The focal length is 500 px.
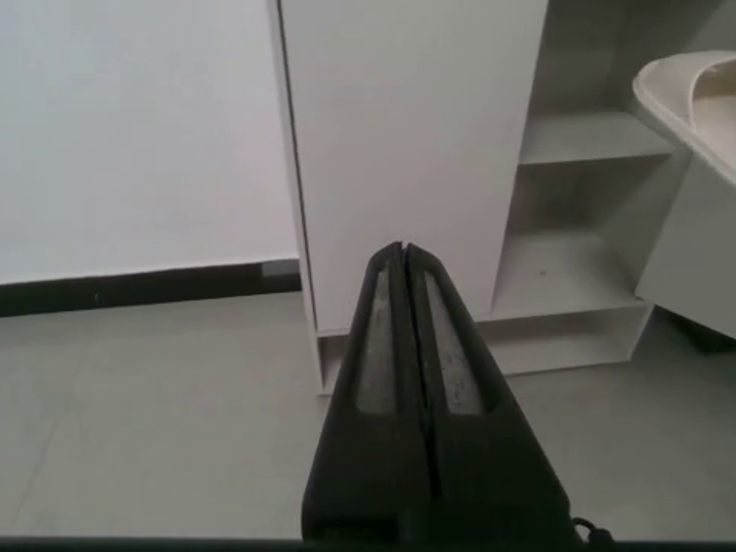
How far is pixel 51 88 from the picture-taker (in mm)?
762

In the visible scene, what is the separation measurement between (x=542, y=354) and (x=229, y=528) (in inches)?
23.09

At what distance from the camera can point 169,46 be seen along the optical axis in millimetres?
751

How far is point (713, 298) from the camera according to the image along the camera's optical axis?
72.6 centimetres

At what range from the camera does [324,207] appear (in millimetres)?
611

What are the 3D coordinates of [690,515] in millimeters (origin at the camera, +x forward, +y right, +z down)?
(704, 457, 340)

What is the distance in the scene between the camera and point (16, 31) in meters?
0.715

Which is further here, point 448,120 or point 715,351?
point 715,351

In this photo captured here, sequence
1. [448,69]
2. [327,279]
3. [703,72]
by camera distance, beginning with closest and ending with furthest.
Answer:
[703,72] → [448,69] → [327,279]

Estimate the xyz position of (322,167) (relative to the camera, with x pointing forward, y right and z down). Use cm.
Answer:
(57.9, -5.3, -12.5)

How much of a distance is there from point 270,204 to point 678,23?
26.72 inches

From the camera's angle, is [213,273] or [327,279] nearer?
[327,279]

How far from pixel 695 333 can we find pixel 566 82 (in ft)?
1.742

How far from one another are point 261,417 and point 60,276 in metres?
0.496

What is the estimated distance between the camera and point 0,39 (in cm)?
71.7

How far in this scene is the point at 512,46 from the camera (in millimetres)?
530

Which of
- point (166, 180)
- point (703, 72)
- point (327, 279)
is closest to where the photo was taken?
point (703, 72)

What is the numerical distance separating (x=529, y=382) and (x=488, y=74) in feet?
1.791

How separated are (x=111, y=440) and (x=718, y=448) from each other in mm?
963

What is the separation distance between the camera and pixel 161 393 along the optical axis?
0.854 meters

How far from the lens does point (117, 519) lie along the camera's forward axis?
0.698m

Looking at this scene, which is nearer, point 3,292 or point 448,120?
point 448,120

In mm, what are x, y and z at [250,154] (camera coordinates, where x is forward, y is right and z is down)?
(860, -202, -209)
